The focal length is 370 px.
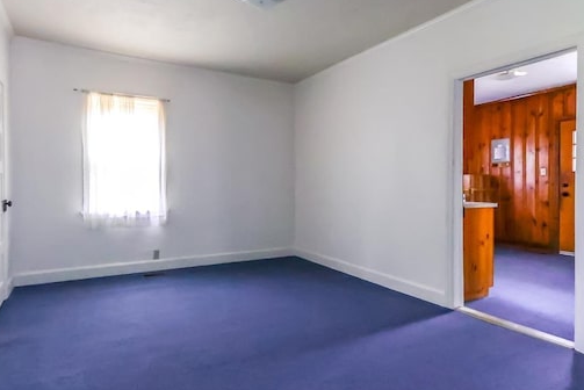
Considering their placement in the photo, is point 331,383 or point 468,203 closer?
point 331,383

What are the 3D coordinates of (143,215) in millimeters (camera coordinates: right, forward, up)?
(-1864, 4491, -254)

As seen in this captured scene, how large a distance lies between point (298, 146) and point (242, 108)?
103 centimetres

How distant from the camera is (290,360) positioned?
237 centimetres

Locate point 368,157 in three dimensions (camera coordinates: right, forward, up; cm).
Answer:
(87, 433, 44)

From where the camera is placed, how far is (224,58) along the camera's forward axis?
14.7ft

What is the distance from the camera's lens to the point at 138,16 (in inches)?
129

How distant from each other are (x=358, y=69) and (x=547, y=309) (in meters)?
3.10

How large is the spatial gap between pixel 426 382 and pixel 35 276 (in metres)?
3.99

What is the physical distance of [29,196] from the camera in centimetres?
387

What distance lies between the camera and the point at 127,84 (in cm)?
439

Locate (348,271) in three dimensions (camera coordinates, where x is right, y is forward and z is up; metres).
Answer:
(0.69, 4.62, -0.94)

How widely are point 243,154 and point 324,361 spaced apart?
348cm

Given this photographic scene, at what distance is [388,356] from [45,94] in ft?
14.1

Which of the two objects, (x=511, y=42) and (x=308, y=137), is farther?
(x=308, y=137)

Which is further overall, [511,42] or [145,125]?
[145,125]

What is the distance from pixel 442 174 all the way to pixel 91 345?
3207mm

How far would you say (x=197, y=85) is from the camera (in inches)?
193

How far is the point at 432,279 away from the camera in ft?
11.8

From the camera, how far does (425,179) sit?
3650mm

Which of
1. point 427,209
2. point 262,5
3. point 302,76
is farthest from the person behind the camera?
point 302,76

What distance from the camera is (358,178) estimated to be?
14.7ft

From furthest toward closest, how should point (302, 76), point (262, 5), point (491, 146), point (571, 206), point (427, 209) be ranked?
point (491, 146), point (571, 206), point (302, 76), point (427, 209), point (262, 5)
